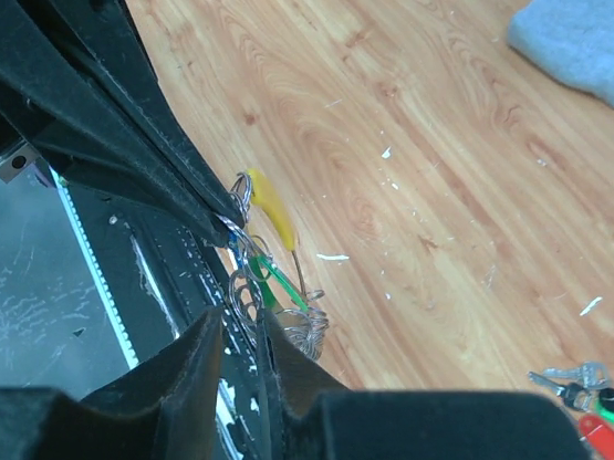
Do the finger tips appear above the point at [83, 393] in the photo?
yes
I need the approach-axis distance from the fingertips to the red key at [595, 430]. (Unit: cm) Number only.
4.9
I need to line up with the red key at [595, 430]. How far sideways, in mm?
right: 306
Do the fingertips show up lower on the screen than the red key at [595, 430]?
no
